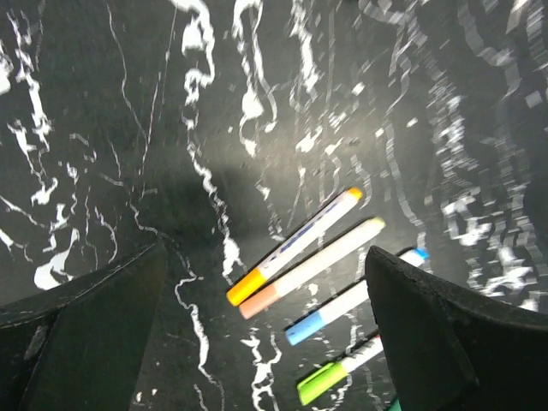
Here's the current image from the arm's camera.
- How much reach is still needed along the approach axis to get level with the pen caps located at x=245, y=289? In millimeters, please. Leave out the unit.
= 29
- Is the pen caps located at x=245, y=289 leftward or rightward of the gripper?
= left
